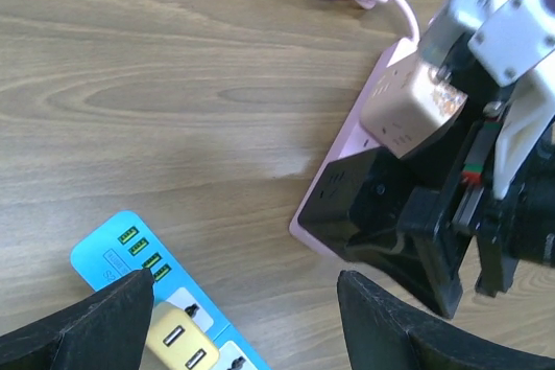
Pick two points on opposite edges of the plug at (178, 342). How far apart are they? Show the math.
True size ≈ 2.5 cm
Edge pixels: (161, 359), (196, 325)
Size in pixels = √((196 - 161)² + (359 - 325)²) = 49 px
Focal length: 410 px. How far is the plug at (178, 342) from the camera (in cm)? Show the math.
Distance = focal length × true size / size in pixels = 410 × 2.5 / 49 = 20.9 cm
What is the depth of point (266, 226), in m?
0.322
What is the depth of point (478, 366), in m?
0.062
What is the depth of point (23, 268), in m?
0.254
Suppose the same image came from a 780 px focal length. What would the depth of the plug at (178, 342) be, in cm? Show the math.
Distance = focal length × true size / size in pixels = 780 × 2.5 / 49 = 39.8 cm
